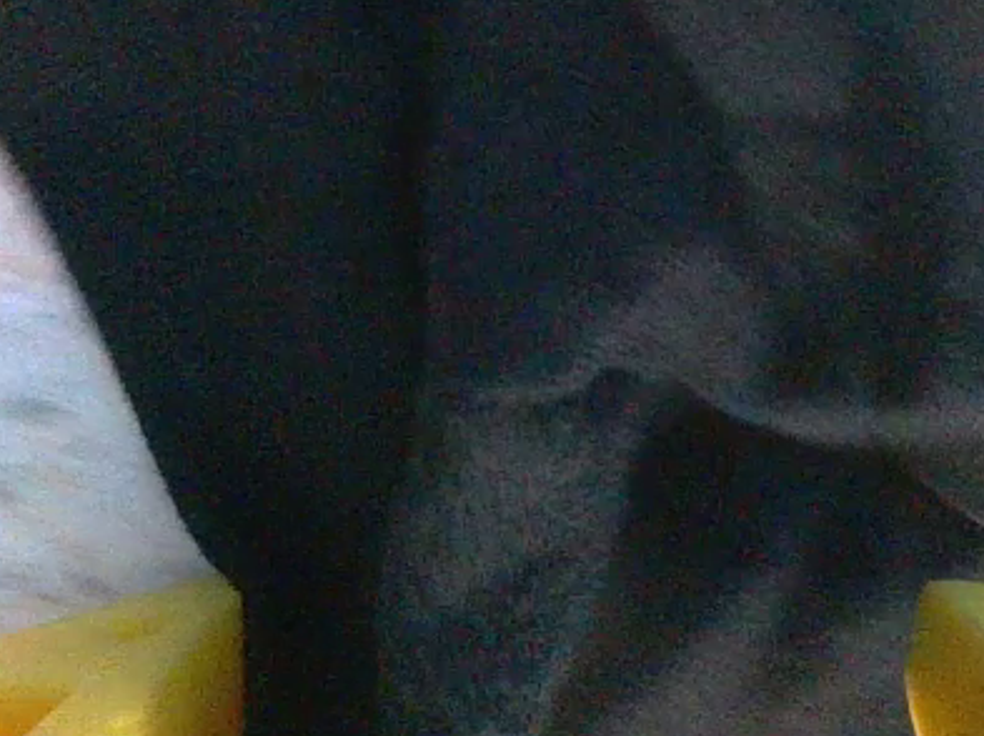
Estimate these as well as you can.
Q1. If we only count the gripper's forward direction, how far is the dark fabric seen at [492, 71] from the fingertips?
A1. 16 mm

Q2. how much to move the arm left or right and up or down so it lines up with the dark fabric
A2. 9 mm left; 50 mm up

